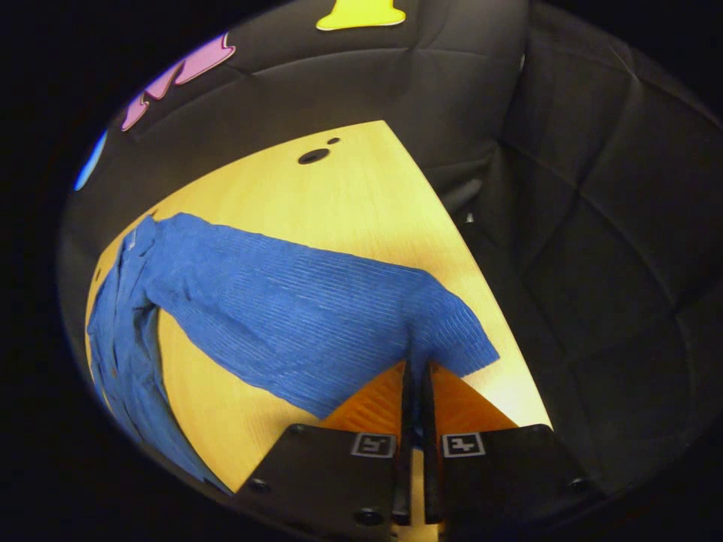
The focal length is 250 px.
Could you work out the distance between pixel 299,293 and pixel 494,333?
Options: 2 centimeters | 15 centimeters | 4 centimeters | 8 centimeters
15 centimeters
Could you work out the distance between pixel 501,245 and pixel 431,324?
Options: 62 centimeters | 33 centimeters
62 centimeters
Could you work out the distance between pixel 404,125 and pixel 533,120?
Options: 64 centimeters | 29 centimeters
29 centimeters
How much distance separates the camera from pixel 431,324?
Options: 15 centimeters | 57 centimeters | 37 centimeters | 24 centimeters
15 centimeters
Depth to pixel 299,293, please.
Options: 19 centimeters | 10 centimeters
19 centimeters
